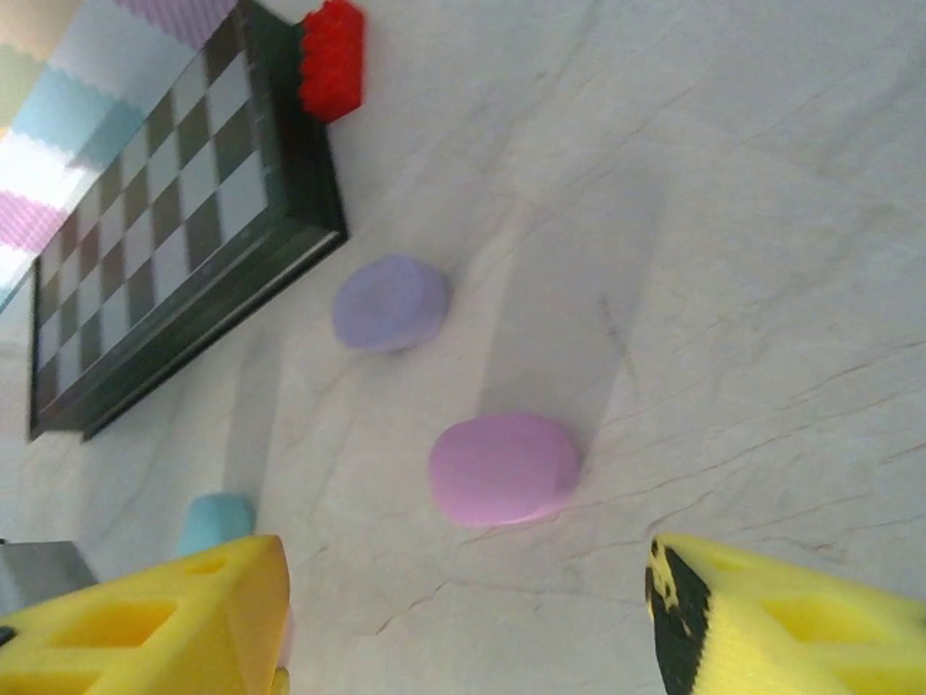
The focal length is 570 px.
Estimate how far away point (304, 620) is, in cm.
29.8
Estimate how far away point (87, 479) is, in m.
0.486
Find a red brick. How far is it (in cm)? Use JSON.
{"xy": [333, 58], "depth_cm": 32.6}
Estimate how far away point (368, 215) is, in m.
0.315
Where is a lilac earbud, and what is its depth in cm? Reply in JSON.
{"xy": [391, 304], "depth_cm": 25.7}
